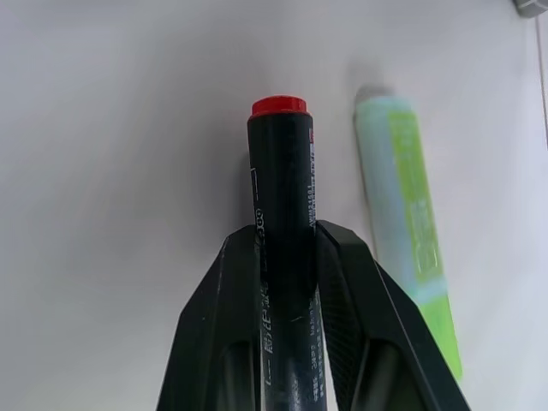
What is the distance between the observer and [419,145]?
14.9 centimetres

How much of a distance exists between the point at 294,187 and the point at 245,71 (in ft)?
0.154

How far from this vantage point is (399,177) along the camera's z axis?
0.467 ft

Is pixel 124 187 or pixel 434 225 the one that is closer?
pixel 124 187

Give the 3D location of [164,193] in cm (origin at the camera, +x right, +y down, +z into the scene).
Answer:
(-3.0, -0.3, 9.5)

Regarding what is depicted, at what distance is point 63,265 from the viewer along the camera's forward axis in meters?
0.082

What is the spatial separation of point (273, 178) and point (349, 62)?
0.079 m

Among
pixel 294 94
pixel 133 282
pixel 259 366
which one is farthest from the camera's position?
pixel 294 94

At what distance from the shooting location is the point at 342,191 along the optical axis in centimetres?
12.9

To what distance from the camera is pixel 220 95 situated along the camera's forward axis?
4.15 inches

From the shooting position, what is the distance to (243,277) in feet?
0.231

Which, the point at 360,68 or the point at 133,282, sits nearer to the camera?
the point at 133,282

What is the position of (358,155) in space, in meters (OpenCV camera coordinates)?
(0.036, -0.021, 0.140)

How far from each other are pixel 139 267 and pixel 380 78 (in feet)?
0.408

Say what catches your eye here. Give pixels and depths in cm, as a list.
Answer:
- green marker (410, 258): 14.2 cm

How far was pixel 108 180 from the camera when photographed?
88 millimetres

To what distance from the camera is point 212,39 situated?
105mm
